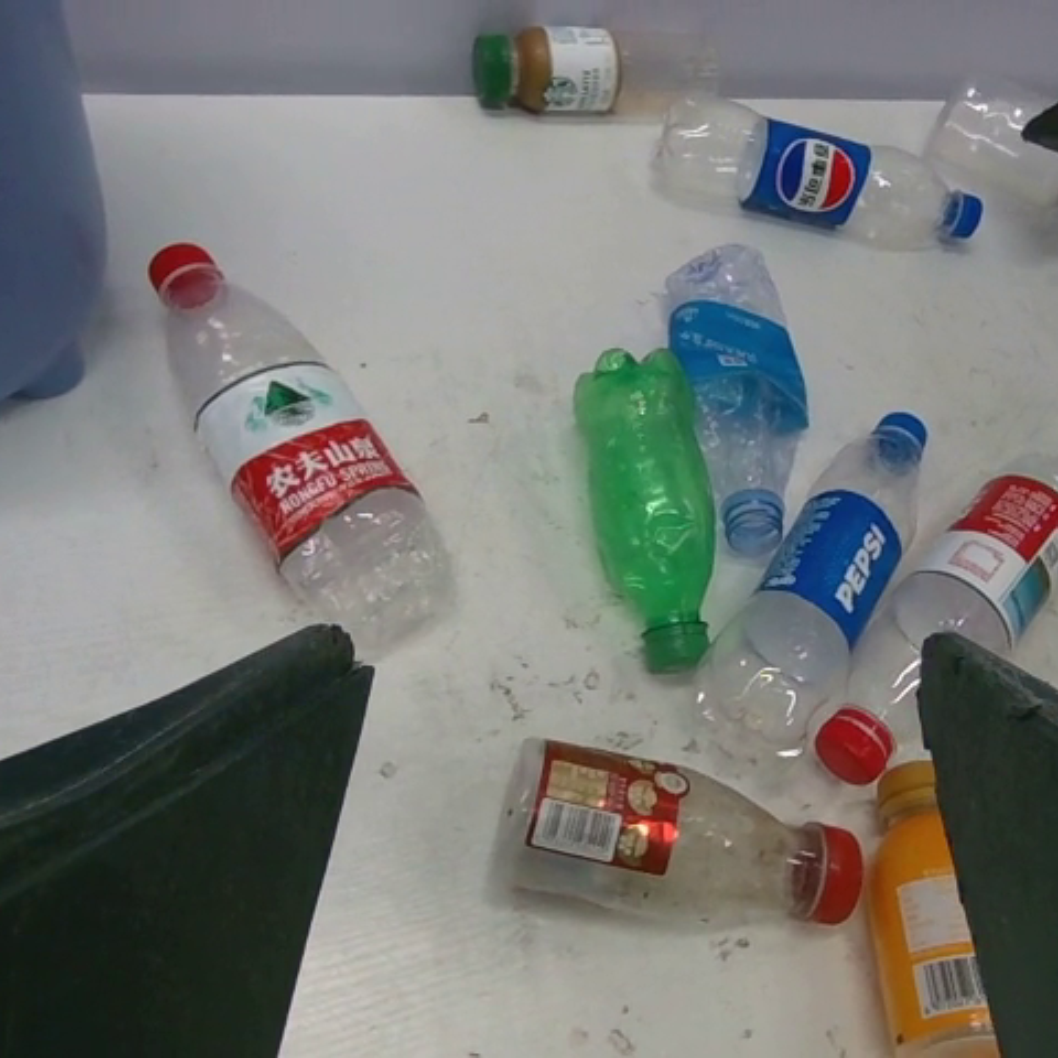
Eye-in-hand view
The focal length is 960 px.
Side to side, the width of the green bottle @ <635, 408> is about 0.06 meters.
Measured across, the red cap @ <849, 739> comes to 0.03 meters.
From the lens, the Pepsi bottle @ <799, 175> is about 0.63 meters away.
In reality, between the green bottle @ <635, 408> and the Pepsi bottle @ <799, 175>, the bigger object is the Pepsi bottle.
